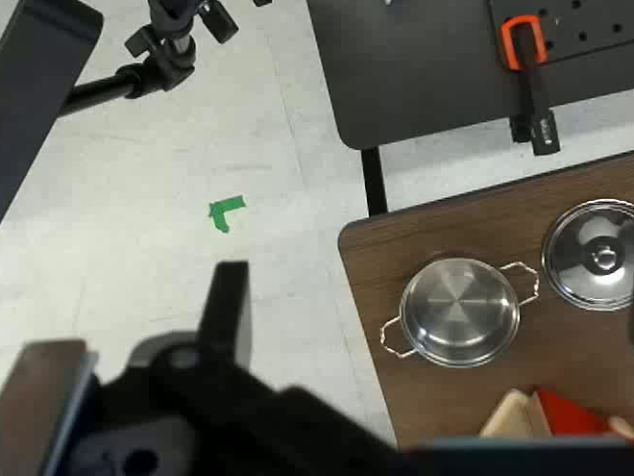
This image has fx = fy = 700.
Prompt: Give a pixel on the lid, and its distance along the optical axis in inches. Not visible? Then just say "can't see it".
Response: (x=597, y=263), 24 inches

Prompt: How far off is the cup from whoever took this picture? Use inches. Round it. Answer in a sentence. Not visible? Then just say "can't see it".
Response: can't see it

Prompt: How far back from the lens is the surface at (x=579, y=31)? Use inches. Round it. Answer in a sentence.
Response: The picture puts the surface at (x=579, y=31) at a depth of 22 inches.

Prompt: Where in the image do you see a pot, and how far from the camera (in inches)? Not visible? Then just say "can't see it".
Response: (x=460, y=313), 25 inches

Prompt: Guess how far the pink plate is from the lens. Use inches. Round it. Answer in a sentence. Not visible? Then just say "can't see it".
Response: can't see it

